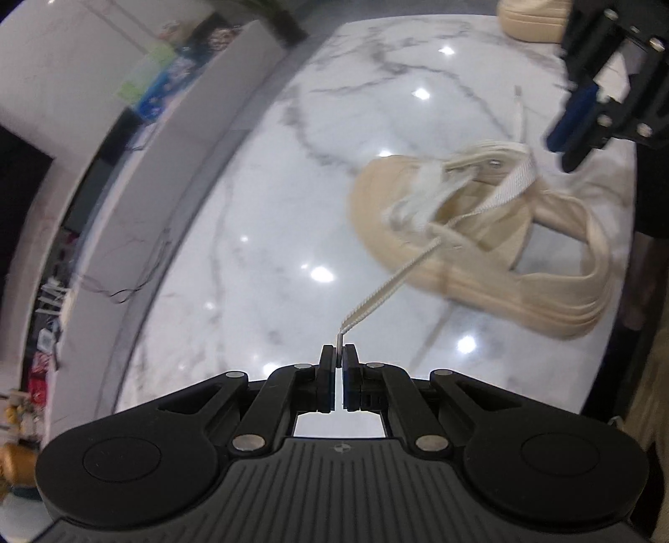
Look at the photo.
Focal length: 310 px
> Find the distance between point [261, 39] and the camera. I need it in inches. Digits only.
51.1
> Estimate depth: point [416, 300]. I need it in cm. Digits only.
27.8
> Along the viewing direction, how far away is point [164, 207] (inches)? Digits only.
52.3
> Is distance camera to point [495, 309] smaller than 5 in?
No
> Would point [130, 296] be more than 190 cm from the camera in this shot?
No
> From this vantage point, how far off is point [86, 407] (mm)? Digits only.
1207
